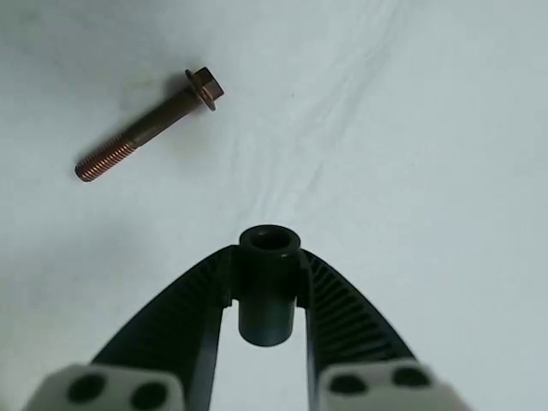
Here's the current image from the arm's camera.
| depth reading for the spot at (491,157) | 0.210 m |
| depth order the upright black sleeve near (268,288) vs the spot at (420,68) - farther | the spot at (420,68) |
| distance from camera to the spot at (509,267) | 0.229 m |
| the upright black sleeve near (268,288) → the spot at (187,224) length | 0.074 m |
